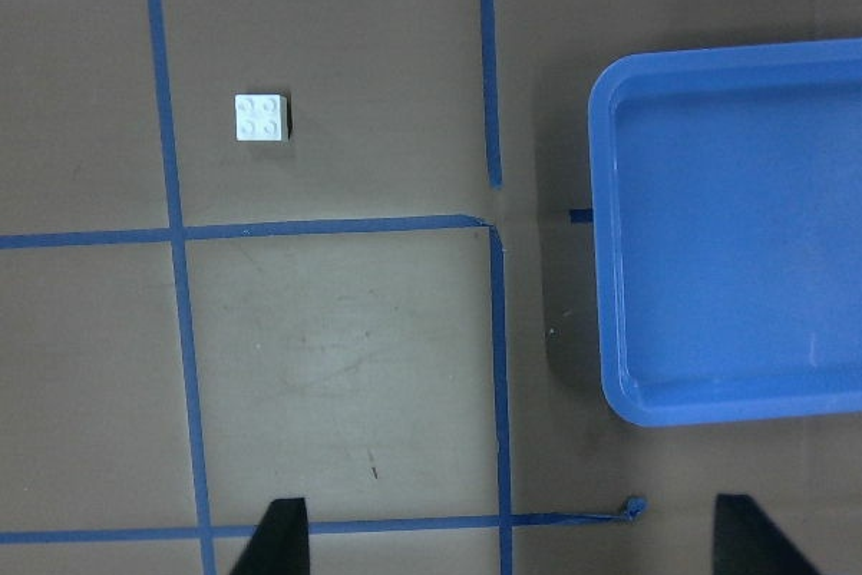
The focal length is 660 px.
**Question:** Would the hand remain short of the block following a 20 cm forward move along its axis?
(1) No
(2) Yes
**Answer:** (2)

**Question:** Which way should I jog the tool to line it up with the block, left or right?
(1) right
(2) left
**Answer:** (2)

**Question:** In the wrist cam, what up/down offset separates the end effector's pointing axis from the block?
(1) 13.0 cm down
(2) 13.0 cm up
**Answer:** (2)

